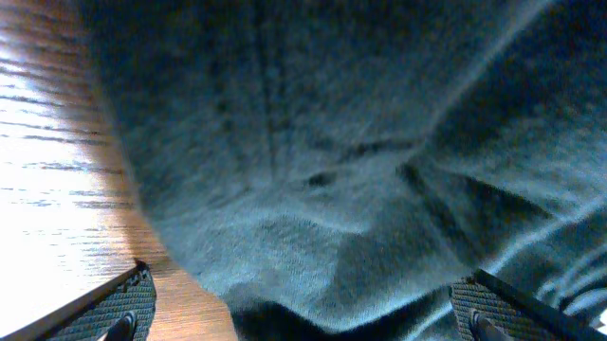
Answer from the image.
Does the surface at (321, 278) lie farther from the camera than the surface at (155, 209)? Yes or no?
yes
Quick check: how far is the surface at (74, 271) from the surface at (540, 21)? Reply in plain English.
Approximately 5.3 inches.
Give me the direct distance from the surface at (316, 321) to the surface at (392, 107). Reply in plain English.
It's about 3.7 inches.
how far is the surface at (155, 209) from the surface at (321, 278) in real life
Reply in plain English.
Best guess: 2.5 inches.
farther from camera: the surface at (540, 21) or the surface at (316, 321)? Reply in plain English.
My answer is the surface at (316, 321).
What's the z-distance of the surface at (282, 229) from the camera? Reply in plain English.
Depth: 3.6 inches.
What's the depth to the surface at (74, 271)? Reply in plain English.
About 3.4 inches from the camera.
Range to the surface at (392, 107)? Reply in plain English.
I'd say 2.9 inches.
